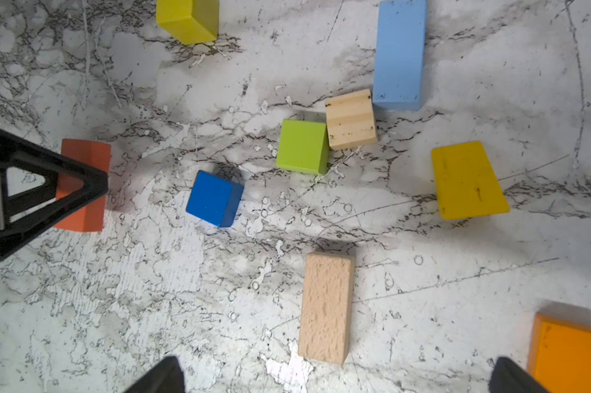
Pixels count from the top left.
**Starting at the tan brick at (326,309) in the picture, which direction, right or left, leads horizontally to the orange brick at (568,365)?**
Right

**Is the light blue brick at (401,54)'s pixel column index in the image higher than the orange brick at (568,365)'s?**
No

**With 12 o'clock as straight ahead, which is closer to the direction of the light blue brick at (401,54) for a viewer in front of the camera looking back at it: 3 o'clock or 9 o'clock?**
9 o'clock

